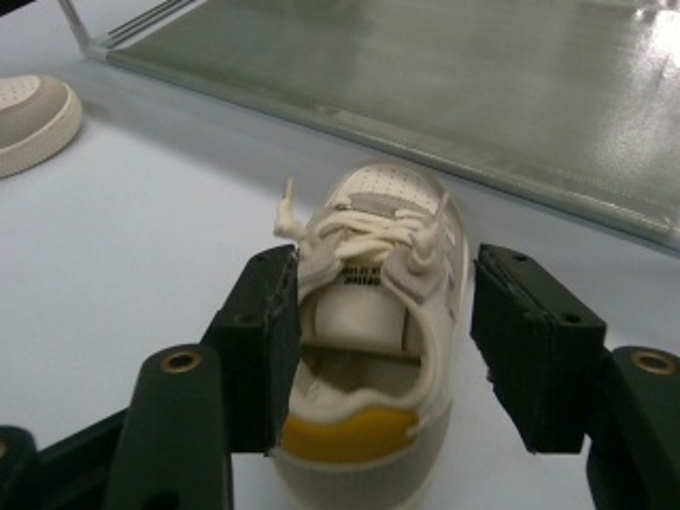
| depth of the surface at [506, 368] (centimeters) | 8.3 |
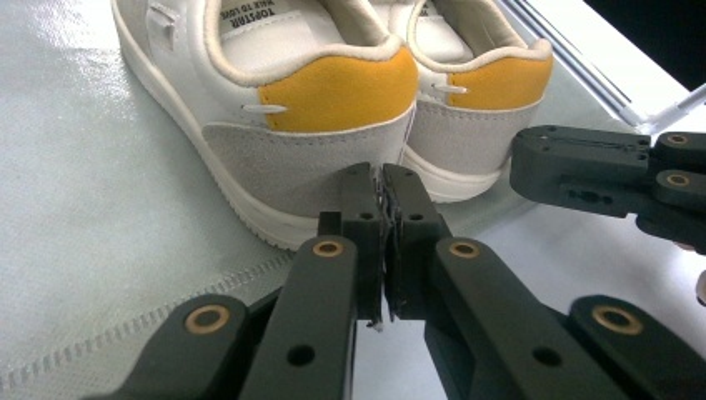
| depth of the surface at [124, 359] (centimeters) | 10.1 |
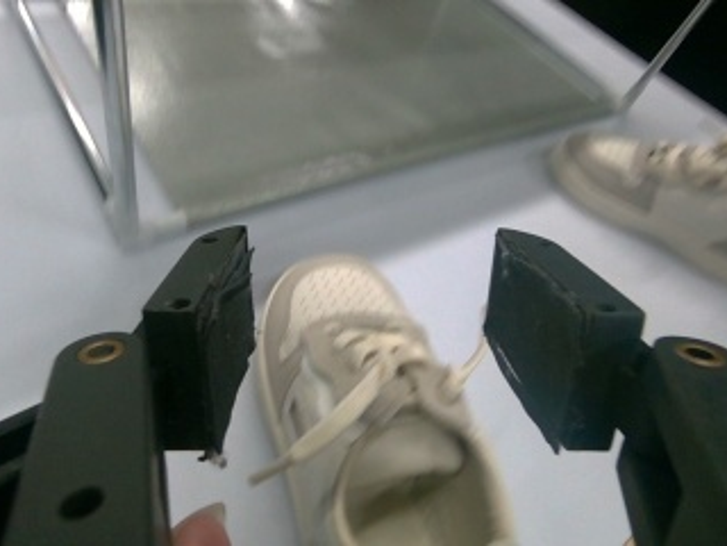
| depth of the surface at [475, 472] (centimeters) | 17.2 |
